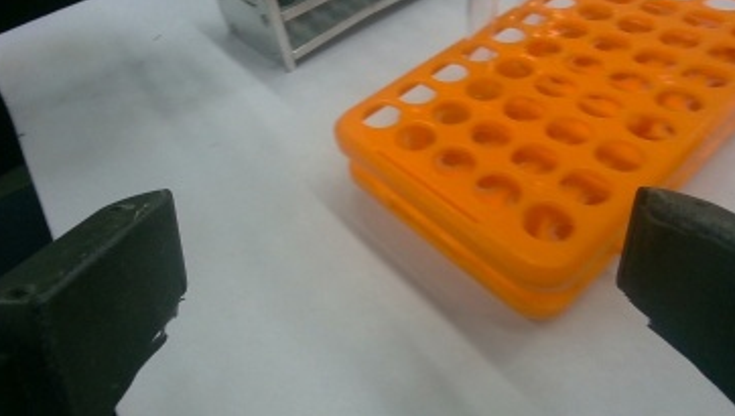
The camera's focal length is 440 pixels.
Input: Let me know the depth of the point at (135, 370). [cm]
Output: Roughly 7.2 centimeters.
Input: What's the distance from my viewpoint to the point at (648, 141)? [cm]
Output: Estimated at 17.1 centimeters.
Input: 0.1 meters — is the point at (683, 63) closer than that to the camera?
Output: no
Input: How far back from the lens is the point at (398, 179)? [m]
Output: It's 0.181 meters away.
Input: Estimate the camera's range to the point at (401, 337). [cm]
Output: It's 18.5 centimeters away.
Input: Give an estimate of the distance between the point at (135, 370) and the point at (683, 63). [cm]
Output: Somewhere around 24.1 centimeters.
